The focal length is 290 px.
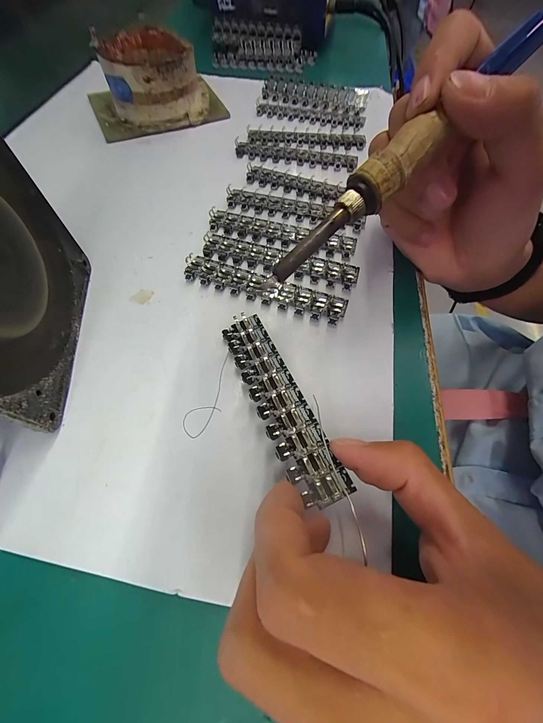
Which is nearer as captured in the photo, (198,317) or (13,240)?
(13,240)

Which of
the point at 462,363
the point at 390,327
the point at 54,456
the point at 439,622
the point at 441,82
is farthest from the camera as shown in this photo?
the point at 462,363

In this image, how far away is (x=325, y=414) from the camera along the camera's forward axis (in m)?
0.156

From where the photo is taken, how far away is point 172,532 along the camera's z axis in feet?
0.426

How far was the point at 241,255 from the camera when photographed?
206mm

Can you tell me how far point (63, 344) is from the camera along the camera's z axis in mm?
172

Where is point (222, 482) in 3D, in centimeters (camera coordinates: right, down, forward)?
(-2.4, 5.9, 14.2)

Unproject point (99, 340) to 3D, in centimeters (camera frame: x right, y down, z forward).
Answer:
(-10.4, -1.3, 17.8)

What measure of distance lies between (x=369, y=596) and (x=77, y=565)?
0.121m

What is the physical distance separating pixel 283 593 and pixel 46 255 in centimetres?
20.4

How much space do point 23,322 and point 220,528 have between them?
130mm

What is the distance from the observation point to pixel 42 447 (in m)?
0.148

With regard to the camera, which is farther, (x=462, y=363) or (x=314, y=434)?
(x=462, y=363)

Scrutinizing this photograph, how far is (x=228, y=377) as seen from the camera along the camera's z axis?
0.544ft

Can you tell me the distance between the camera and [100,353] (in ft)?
0.569

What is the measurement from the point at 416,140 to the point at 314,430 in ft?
0.448

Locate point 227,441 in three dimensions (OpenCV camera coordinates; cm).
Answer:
(-2.3, 4.1, 15.0)

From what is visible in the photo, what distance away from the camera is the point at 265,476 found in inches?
5.65

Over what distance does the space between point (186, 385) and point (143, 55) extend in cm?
35.2

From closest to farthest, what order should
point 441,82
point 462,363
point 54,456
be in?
point 441,82 < point 54,456 < point 462,363

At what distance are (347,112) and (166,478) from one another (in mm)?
363

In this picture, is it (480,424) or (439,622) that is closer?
(439,622)

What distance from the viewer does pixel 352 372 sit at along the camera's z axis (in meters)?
0.168
